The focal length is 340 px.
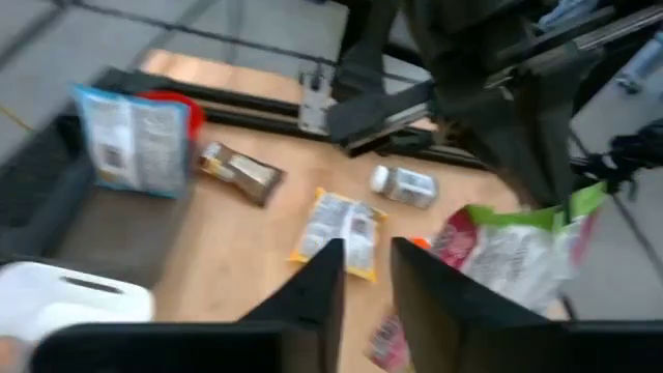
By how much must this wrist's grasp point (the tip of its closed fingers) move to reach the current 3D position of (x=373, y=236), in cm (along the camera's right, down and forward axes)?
(4.5, 4.7, 36.3)

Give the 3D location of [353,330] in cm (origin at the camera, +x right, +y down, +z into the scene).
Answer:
(2.5, 17.7, 42.4)

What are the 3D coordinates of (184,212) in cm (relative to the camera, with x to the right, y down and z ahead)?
(-20.7, 3.2, 46.5)

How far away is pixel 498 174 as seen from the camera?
180 millimetres

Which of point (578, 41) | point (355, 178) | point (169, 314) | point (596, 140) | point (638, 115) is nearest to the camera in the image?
point (578, 41)

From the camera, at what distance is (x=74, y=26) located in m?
1.956

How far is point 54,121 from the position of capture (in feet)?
1.593

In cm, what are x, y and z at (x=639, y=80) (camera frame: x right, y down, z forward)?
(298.3, -107.1, 324.4)

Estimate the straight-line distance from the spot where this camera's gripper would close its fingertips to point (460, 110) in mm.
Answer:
90

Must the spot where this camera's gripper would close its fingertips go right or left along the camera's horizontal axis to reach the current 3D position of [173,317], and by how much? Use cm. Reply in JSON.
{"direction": "left", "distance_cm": 19.4}

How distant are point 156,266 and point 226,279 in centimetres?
8.4

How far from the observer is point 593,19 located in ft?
0.508

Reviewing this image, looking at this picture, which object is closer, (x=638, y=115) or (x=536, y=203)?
(x=536, y=203)

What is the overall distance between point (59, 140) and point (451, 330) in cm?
63.7

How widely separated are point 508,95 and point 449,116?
0.120 ft

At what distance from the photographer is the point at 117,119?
0.394 metres

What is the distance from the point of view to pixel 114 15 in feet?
6.925

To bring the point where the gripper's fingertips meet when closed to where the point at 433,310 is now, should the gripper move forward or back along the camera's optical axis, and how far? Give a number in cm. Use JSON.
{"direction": "back", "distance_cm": 3.9}

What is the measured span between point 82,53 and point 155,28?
1.572ft

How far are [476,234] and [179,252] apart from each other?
1.276ft

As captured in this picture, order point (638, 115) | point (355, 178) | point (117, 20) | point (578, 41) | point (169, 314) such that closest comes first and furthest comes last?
1. point (578, 41)
2. point (169, 314)
3. point (355, 178)
4. point (117, 20)
5. point (638, 115)

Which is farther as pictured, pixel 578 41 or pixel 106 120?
pixel 106 120

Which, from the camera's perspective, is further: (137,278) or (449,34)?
(137,278)

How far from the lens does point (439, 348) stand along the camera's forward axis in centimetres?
6.8

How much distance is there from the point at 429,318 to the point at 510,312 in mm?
18

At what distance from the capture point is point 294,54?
2.303 meters

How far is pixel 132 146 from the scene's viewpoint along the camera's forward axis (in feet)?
1.335
